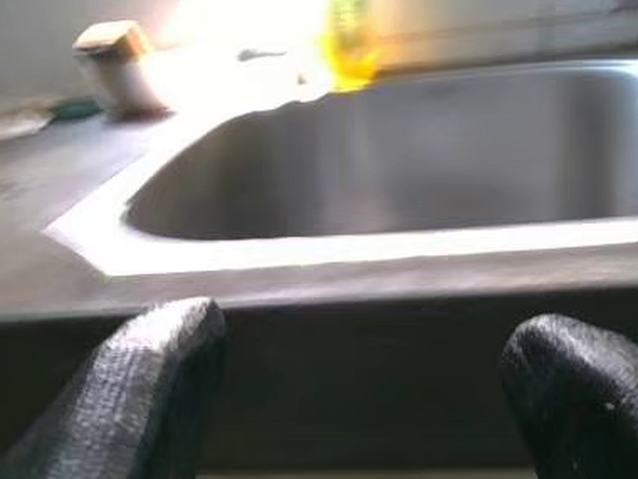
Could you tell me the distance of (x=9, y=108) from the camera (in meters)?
0.81

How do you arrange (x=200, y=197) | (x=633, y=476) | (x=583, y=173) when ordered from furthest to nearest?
(x=583, y=173), (x=200, y=197), (x=633, y=476)

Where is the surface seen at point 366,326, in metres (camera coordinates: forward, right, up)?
(0.246, 0.017, -0.032)

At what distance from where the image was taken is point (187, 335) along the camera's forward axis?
0.08 m

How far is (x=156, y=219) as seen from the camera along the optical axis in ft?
1.50

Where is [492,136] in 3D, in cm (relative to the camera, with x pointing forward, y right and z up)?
(70.5, 17.7, 10.4)

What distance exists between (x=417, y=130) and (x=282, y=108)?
5.62 inches

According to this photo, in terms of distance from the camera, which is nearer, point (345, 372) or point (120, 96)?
point (345, 372)

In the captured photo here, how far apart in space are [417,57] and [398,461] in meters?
0.57

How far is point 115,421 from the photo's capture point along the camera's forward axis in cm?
6.4

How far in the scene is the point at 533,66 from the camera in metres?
0.68

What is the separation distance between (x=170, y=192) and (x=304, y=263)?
241 millimetres

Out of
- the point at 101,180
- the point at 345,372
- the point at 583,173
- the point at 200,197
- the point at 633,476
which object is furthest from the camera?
the point at 583,173

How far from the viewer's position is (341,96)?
71.0cm

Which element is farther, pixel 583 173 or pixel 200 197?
pixel 583 173

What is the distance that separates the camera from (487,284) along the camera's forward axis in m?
0.24

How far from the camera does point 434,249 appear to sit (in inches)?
10.84

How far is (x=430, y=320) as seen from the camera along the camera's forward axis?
0.24m

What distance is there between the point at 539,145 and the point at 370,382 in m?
0.50

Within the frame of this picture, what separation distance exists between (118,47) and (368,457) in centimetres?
53.1

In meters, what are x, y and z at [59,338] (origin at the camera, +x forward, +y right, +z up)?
(0.271, -0.103, -0.040)

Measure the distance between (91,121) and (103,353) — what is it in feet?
2.27
